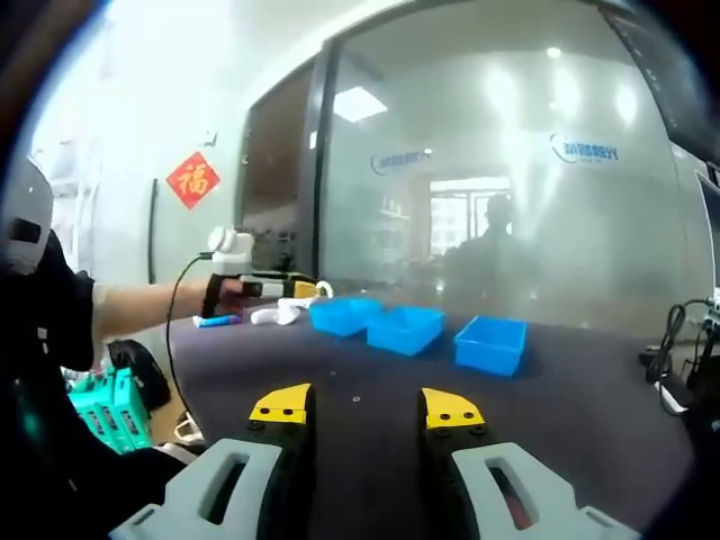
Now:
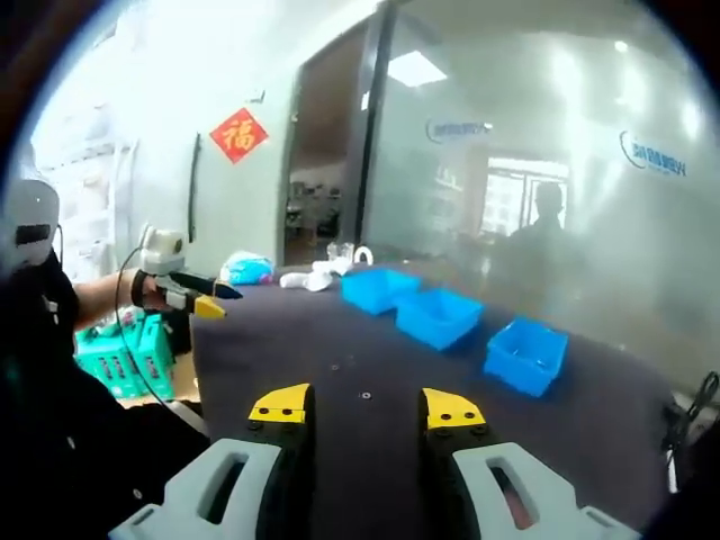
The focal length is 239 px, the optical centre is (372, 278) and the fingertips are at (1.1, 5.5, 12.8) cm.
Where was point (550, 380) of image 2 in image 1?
[518, 359]
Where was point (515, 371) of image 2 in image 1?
[484, 358]
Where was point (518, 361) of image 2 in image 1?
[485, 347]
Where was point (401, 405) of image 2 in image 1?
[393, 407]
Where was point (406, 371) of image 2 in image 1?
[389, 376]
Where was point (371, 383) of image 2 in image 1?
[359, 388]
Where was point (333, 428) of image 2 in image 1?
[331, 430]
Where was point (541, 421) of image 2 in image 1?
[517, 401]
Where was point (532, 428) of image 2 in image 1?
[511, 410]
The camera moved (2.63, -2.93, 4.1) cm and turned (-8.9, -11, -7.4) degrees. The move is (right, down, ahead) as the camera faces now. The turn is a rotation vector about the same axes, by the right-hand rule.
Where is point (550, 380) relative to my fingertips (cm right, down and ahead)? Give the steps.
In image 1: (518, 359)
Lens distortion: too large to triangulate
Depth by eye: about 23.6 cm
Right of the camera: about 24.2 cm
Down from the camera: about 14.0 cm
From the fingertips = (right, down, depth) - fingertips = (24.2, 14.0, 23.6) - (1.1, 5.5, 12.8) = (23.1, 8.5, 10.8) cm
Would closing now pinch that exact spot? no
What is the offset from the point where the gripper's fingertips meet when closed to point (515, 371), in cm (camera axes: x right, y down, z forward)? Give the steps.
In image 1: (484, 358)
Lens distortion: too large to triangulate
Depth by eye: about 27.9 cm
Right of the camera: about 20.5 cm
Down from the camera: about 13.4 cm
From the fingertips = (right, down, depth) - fingertips = (20.5, 13.4, 27.9) - (1.1, 5.5, 12.8) = (19.4, 7.9, 15.1) cm
Would closing now pinch that exact spot? no
